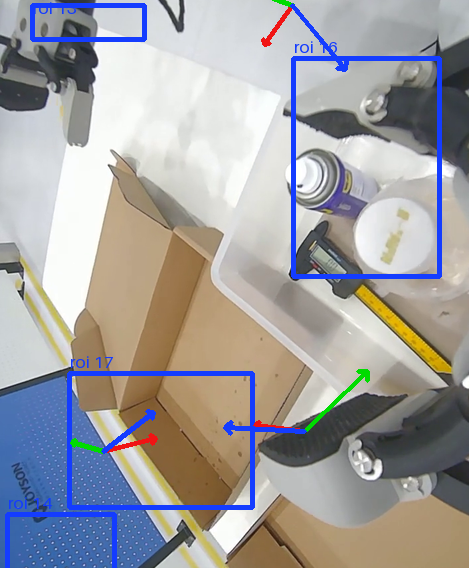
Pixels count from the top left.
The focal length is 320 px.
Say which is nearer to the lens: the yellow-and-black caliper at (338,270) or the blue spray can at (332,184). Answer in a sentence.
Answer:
Looking at the yellow-and-black caliper at (338,270) and the blue spray can at (332,184), the camera sits closer to the blue spray can.
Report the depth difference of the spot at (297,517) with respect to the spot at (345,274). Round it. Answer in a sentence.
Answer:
In this image, the spot at (297,517) is behind the spot at (345,274) by roughly 9 centimetres.
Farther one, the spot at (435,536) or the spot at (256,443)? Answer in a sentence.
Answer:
Of the spot at (435,536) and the spot at (256,443), the camera is farther from the spot at (256,443).
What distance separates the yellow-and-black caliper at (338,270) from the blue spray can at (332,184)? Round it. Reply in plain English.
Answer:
Straight-line distance, the yellow-and-black caliper at (338,270) to the blue spray can at (332,184): 11 centimetres.
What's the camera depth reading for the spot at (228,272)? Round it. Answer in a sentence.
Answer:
The spot at (228,272) lies at roughly 30 centimetres from the camera.
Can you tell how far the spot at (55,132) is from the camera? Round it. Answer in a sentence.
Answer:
The distance between the lens and the spot at (55,132) is 253 centimetres.
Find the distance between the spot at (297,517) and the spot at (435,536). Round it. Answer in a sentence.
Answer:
Measured point to point, the spot at (297,517) and the spot at (435,536) are 16 centimetres apart.
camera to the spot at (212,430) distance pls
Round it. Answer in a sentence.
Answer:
The photo places the spot at (212,430) at a depth of 47 centimetres.
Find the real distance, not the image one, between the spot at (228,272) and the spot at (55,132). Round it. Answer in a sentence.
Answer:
The 3D distance between the spot at (228,272) and the spot at (55,132) comes to 287 centimetres.
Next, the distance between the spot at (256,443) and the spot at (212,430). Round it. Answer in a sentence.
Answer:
The spot at (256,443) and the spot at (212,430) are 8 centimetres apart.
